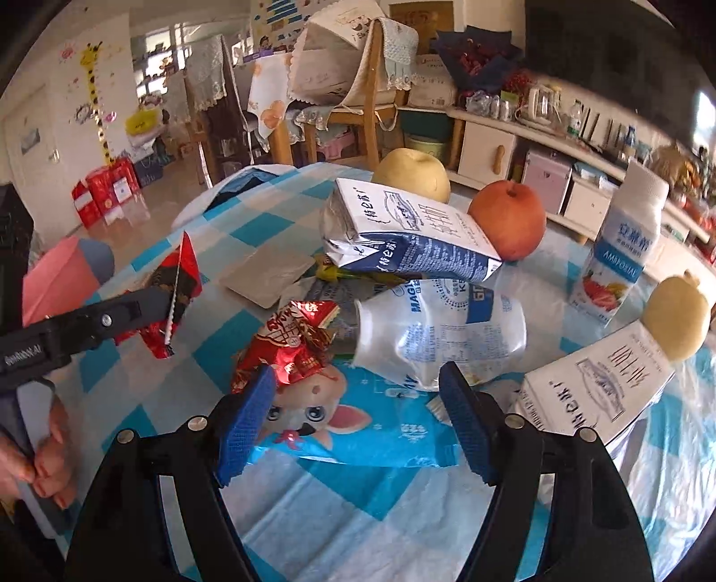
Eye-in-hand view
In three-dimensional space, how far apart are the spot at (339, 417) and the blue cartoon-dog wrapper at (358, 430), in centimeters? 1.1 centimeters.
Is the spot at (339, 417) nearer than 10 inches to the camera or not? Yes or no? Yes.
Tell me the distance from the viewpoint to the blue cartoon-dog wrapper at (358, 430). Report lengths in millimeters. 113 millimeters.
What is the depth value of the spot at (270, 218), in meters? 0.298 meters.
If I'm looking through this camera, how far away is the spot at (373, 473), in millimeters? 118 millimeters.
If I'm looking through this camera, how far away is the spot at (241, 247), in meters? 0.261 meters.
